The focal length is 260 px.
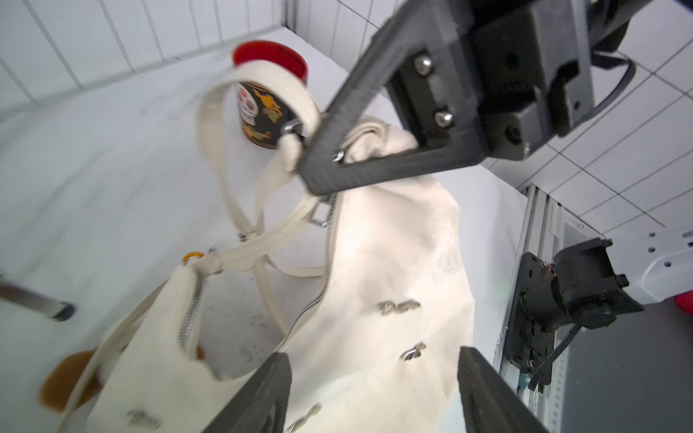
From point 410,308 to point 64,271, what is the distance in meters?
0.35

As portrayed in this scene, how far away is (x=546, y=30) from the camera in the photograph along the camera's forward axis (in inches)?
2.84

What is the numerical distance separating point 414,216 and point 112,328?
307 mm

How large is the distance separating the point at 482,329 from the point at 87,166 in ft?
1.82

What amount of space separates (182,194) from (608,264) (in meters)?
0.53

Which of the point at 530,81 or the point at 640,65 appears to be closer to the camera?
the point at 530,81

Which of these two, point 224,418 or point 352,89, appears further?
point 352,89

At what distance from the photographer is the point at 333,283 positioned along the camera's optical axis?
122 mm

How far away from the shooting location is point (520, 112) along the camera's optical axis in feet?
0.27

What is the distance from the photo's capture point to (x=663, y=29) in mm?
329

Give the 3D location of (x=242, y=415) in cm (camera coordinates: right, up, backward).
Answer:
(-2.5, -4.6, -6.5)

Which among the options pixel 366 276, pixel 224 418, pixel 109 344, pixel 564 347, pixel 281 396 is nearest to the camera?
pixel 224 418

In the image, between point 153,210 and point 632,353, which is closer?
point 153,210

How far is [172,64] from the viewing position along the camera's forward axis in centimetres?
45.7

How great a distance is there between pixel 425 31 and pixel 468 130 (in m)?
0.04

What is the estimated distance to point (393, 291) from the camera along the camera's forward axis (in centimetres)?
13.3

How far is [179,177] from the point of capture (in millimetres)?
361

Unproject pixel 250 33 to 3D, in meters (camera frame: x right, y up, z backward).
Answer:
(-0.207, 0.376, -0.580)

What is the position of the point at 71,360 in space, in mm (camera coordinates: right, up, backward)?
(-242, -119, -247)

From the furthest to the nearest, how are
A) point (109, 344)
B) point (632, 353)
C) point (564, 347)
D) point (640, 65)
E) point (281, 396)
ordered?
point (632, 353)
point (640, 65)
point (564, 347)
point (109, 344)
point (281, 396)

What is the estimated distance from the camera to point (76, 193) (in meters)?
0.32

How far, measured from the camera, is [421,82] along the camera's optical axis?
0.10m

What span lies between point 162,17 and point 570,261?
28.42 inches
